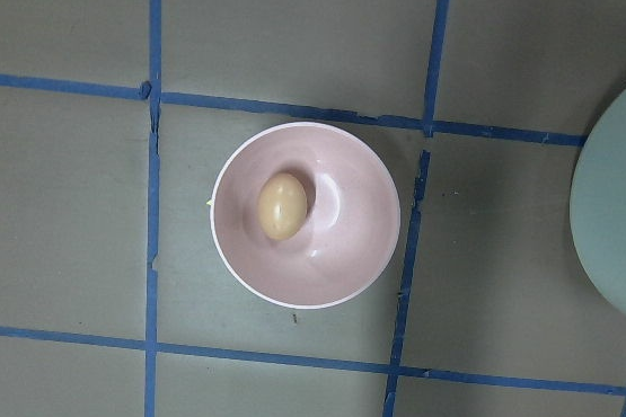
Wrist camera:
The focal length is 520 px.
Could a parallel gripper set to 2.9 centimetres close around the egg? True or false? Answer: False
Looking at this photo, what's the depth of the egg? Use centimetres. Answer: Somewhere near 44 centimetres.
